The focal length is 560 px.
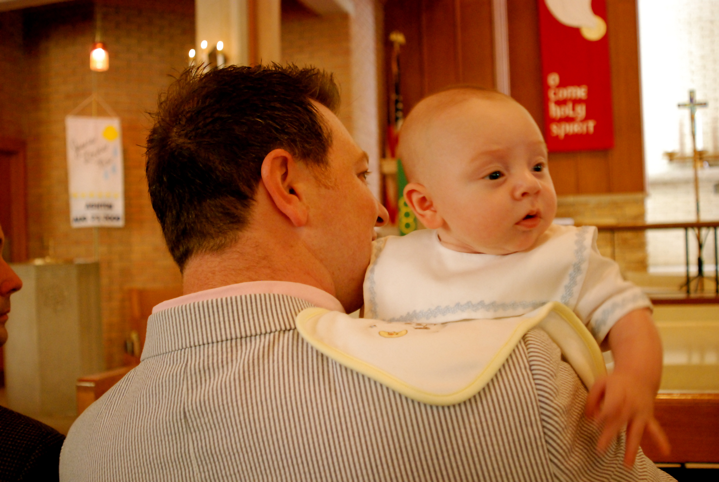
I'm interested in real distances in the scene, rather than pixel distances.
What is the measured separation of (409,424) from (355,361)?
0.09m

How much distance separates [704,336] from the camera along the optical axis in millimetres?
3133

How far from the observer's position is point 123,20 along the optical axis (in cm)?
665

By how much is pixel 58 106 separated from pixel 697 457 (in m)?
7.29

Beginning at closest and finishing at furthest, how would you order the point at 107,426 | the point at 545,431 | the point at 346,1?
1. the point at 545,431
2. the point at 107,426
3. the point at 346,1

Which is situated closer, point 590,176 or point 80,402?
point 80,402

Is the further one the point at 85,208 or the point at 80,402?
the point at 85,208

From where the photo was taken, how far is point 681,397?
1.30m

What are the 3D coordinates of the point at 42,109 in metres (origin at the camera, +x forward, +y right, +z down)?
(6.76, -3.86, -1.59)

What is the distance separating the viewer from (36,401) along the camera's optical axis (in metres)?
4.64

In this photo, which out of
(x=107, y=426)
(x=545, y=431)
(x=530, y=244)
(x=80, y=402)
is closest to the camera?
(x=545, y=431)

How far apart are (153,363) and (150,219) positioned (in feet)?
20.9

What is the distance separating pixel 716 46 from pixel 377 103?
694 centimetres

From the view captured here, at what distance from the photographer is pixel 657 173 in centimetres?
1027

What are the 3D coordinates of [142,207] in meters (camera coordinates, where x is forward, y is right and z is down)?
(6.75, -2.64, -0.41)

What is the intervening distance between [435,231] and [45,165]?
698cm

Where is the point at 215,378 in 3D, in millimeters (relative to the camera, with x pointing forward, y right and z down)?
(673, -175, 166)

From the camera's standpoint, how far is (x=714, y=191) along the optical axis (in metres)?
10.0

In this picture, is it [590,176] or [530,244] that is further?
[590,176]

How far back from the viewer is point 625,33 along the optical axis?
704 centimetres

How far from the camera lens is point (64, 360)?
15.8 ft

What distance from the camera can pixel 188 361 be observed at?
0.71 meters

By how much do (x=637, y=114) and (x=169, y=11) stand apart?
5975 millimetres
